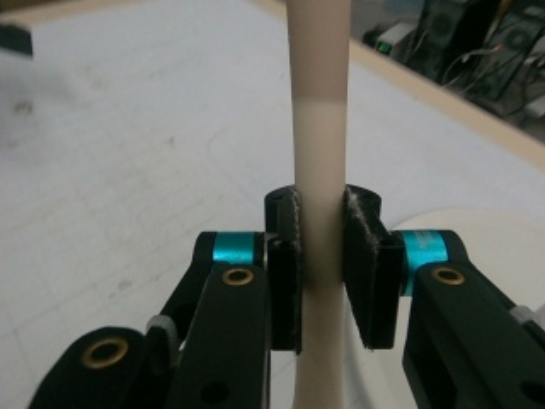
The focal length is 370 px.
camera range to the spot at column 443, row 370 (mm) = 65
true distance the spot at column 407, row 132 to the spot at column 443, row 370 (mm) = 328
measured depth of the spot at column 229, row 338 (mm) = 56
